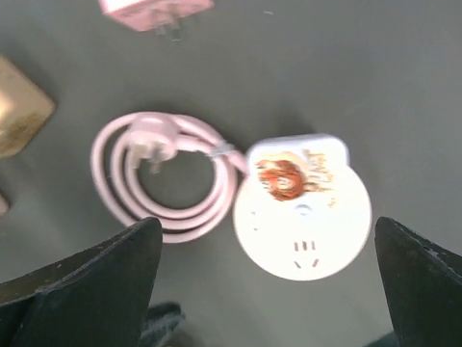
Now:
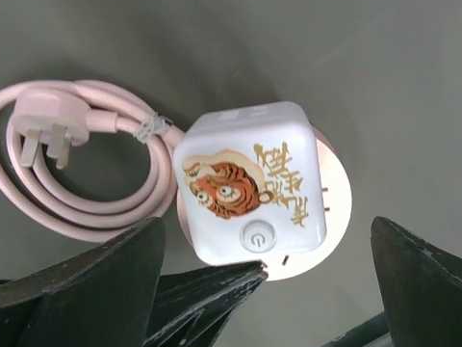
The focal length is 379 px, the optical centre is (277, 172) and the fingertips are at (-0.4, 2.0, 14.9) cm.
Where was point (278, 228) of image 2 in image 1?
[317, 214]
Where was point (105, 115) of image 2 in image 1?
[189, 138]
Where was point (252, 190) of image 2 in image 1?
[301, 181]
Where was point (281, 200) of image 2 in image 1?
[320, 189]
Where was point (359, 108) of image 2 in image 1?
[376, 146]
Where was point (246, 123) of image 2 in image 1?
[299, 138]
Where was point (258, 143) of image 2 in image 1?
[306, 149]
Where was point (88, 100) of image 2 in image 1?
[179, 127]
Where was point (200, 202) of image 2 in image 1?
[264, 188]
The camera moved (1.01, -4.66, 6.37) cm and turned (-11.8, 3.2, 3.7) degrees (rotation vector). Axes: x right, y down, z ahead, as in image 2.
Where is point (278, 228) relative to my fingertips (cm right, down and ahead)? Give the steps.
Match in image 1: (317, 214)
Lens distortion: small
Corrected for the turn = (317, 214) rotated by (11.8, -3.2, -3.7) degrees = (296, 134)
Disparity in y = 134 − 228 = -94 px
Pixels from centre = 134 − 172 = -38 px
Depth = (focal length × move down − pixels from centre × move ahead) / disparity = (379 × (-4.66) − (-38) × 6.37) / (-94) = (-1766.14 − (-242.06)) / (-94) = -1524.08 / (-94) = 16.2 cm
Right of the camera = (x − centre x) × depth / focal length = (278 − 277) × 16.2 / 379 = 0.0 cm
Down from the camera = (y − centre y) × depth / focal length = (228 − 172) × 16.2 / 379 = 2.4 cm
From the fingertips = (right, down, depth) − fingertips = (0.0, 2.4, 16.2) − (-0.4, 2.0, 14.9) = (0.4, 0.4, 1.3) cm
If I closed now, would that point be between the fingertips? maybe
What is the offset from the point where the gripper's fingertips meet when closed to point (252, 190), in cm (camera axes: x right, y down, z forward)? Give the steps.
Match in image 1: (301, 181)
Lens distortion: small
Corrected for the turn = (301, 181) rotated by (11.8, -3.2, -3.7) degrees = (278, 101)
Disparity in y = 101 − 190 = -89 px
Pixels from centre = 101 − 172 = -71 px
Depth = (focal length × move down − pixels from centre × move ahead) / disparity = (379 × (-4.66) − (-71) × 6.37) / (-89) = (-1766.14 − (-452.27)) / (-89) = -1313.87 / (-89) = 14.8 cm
Right of the camera = (x − centre x) × depth / focal length = (252 − 277) × 14.8 / 379 = -1.0 cm
Down from the camera = (y − centre y) × depth / focal length = (190 − 172) × 14.8 / 379 = 0.7 cm
From the fingertips = (right, down, depth) − fingertips = (-1.0, 0.7, 14.8) − (-0.4, 2.0, 14.9) = (-0.6, -1.3, -0.1) cm
If I closed now, would that point be between the fingertips? maybe
